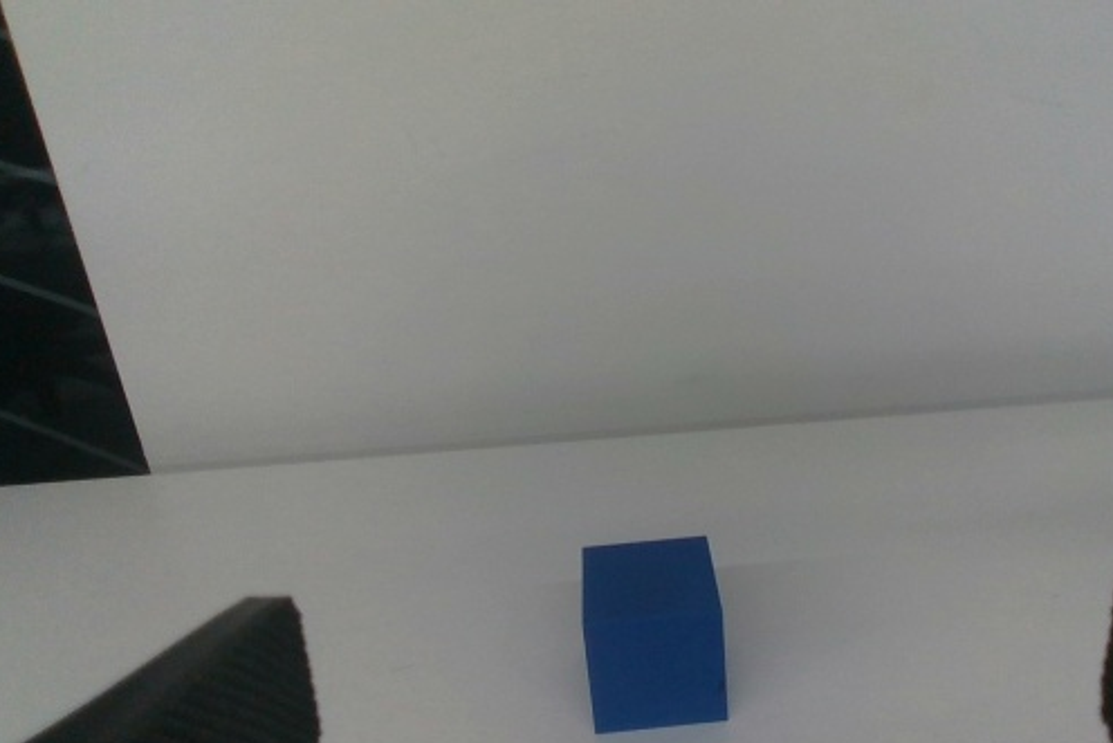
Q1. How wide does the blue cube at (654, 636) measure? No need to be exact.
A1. Approximately 0.05m

